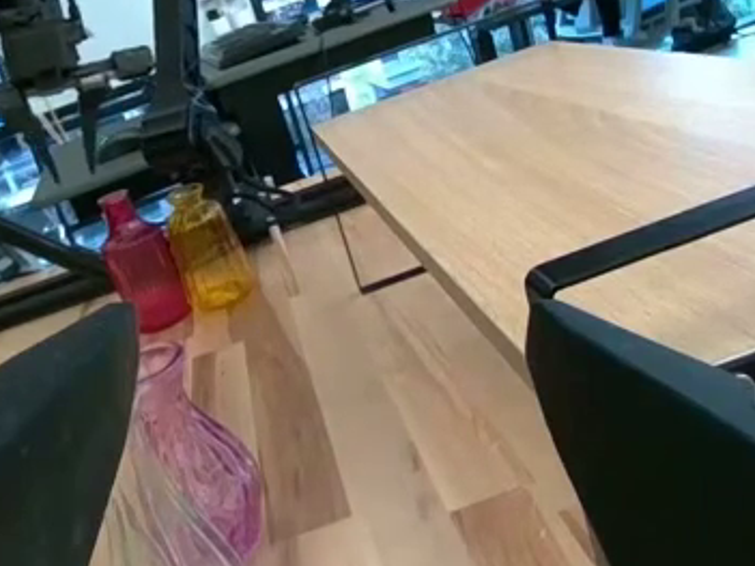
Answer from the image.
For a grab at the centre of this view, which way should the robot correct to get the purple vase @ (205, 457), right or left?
Left.

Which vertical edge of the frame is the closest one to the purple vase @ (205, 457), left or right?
Left.

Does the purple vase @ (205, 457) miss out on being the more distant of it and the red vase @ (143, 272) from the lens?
Yes.

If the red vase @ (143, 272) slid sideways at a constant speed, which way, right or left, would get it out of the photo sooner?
Left.

